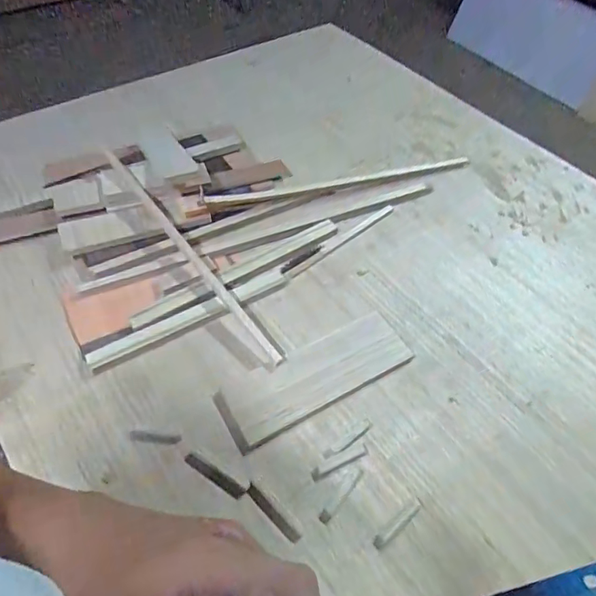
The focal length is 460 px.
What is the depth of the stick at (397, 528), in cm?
58.4
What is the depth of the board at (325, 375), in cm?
70.2
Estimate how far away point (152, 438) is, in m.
0.64
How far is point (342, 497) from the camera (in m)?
0.60
